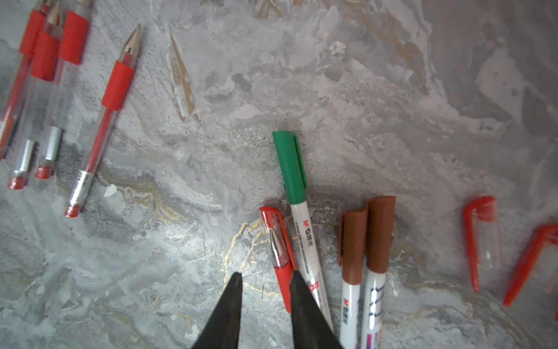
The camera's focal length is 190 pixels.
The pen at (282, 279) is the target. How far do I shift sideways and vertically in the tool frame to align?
Right 0.012 m, then down 0.025 m.

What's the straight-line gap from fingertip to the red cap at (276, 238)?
About 0.032 m.

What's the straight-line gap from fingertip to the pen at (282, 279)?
About 0.034 m.

